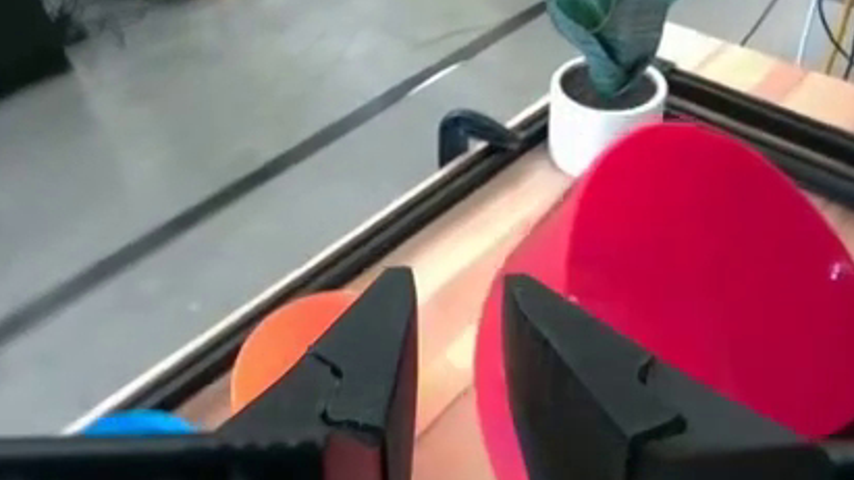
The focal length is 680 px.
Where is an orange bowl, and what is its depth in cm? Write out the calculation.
Location: (283, 335)
Edge pixels: (231, 390), (329, 291)
Apparent size = √((329 − 231)² + (390 − 291)²) = 139 px
Actual size ≈ 8.9 cm
Depth = focal length × actual size ÷ apparent size = 680 × 8.9 ÷ 139 = 43.5 cm
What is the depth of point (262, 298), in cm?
49.8
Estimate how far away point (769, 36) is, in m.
2.485
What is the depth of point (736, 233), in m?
0.185
